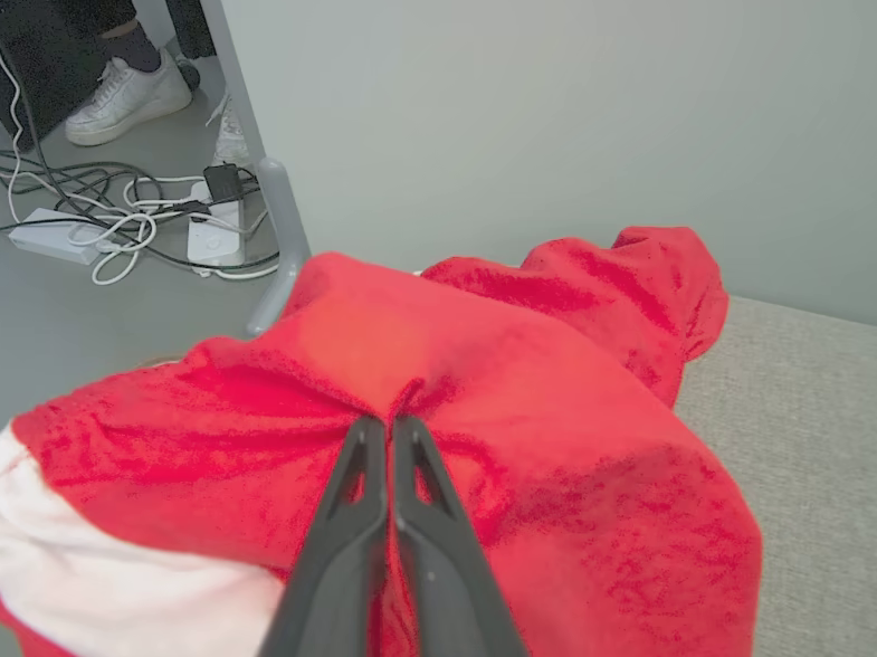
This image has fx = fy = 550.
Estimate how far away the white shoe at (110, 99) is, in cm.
118.9
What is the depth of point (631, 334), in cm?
29.0
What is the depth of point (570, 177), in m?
0.547
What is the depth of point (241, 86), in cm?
59.8
